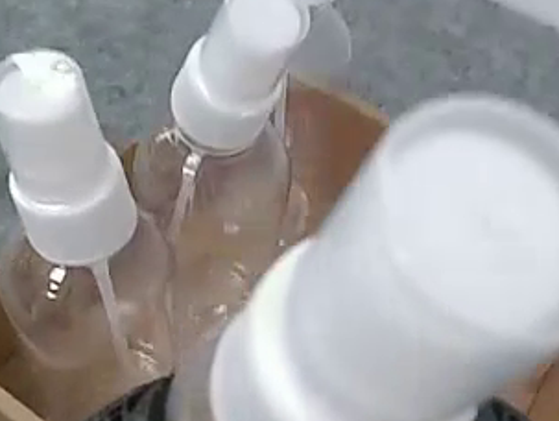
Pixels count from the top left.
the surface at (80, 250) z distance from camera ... 18.0 centimetres
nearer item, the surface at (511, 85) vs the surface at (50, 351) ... the surface at (50, 351)
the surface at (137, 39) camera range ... 38.5 centimetres
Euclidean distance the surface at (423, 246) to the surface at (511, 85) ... 35.4 centimetres
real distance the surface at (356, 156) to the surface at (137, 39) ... 13.2 centimetres
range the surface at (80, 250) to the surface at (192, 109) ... 4.2 centimetres
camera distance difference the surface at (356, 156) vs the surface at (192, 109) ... 11.6 centimetres
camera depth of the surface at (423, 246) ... 6.6 centimetres
